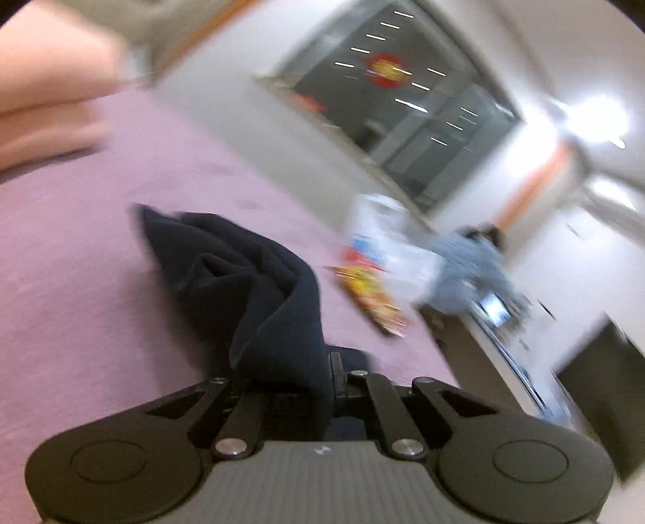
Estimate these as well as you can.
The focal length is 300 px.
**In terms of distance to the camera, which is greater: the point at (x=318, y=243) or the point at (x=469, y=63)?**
the point at (x=469, y=63)

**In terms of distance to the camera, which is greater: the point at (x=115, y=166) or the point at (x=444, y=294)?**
the point at (x=444, y=294)

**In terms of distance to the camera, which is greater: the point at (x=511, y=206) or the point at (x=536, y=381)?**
the point at (x=511, y=206)

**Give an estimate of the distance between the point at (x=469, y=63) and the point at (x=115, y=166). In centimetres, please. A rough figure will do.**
around 241 cm

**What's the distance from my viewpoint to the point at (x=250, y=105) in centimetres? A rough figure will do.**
around 154 cm

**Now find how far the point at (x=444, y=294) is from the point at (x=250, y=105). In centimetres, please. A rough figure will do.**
around 156 cm

